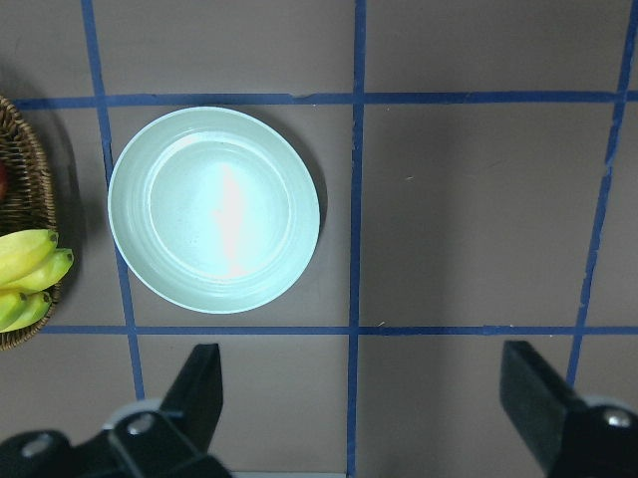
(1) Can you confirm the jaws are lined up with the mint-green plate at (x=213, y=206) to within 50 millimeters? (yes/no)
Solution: No.
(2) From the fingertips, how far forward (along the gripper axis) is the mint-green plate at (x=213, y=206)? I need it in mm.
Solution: 297
